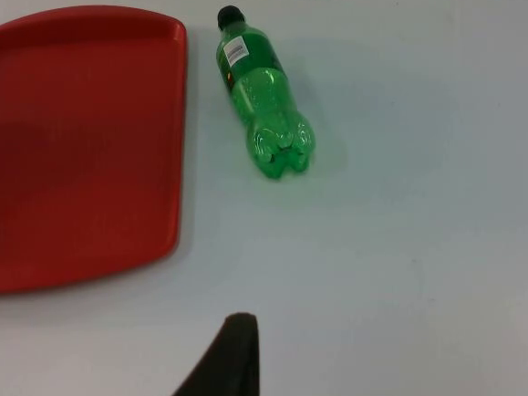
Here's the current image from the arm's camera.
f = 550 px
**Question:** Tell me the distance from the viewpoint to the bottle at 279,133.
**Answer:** 48.7 centimeters

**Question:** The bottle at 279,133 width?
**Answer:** 5.7 centimeters

